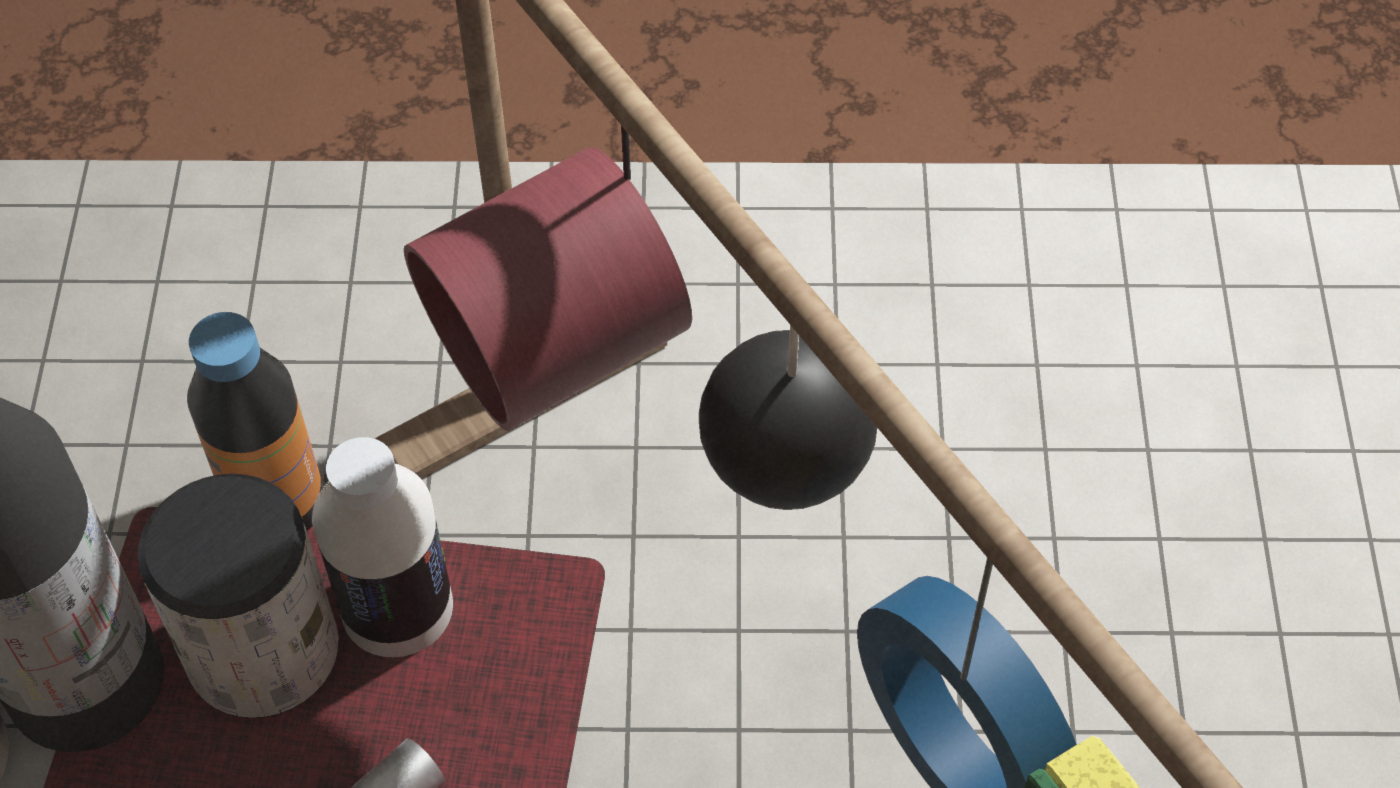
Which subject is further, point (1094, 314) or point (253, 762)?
point (1094, 314)

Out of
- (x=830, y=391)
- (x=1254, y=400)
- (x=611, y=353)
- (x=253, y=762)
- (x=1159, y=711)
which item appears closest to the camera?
(x=1159, y=711)

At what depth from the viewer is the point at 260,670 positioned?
963 millimetres

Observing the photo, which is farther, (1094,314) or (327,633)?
(1094,314)

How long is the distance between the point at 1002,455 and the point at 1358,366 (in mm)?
201

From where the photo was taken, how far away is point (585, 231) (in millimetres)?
793

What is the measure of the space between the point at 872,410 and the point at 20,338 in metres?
0.614

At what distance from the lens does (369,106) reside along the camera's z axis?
2.200 m

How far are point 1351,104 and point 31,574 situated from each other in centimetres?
168.0

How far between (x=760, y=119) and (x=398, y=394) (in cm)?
113.7

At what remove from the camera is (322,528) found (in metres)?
0.950

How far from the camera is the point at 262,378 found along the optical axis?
38.13 inches

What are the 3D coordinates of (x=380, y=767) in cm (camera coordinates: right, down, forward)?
(-14.7, 17.1, 96.5)

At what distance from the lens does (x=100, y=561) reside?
0.913 meters

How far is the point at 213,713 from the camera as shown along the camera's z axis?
1.007 meters

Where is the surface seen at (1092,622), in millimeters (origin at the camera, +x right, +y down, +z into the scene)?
(119, 70, 640)

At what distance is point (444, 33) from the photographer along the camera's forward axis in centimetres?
225.8
